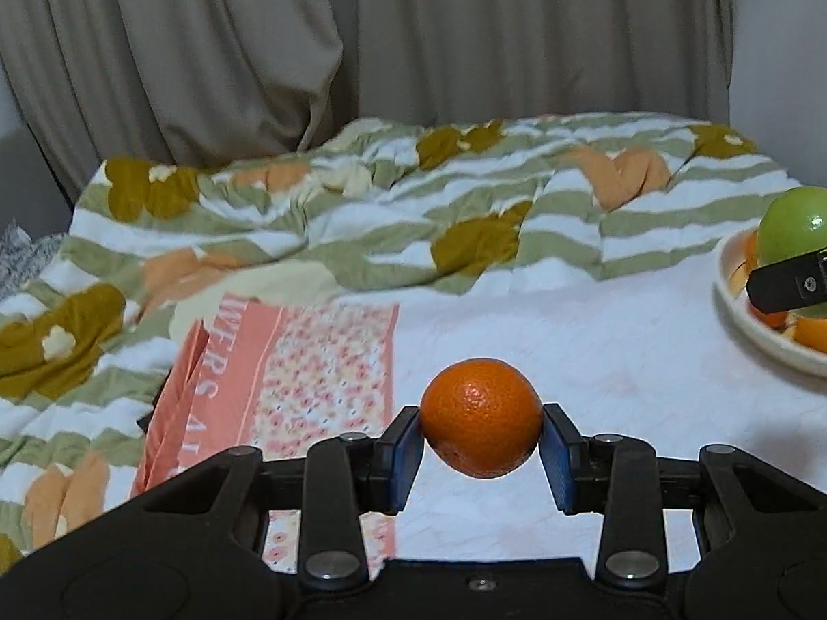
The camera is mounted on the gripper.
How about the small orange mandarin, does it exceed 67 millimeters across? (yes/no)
No.
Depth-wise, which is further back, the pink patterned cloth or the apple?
The pink patterned cloth.
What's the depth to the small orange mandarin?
133 millimeters.
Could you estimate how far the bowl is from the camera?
290 millimeters.
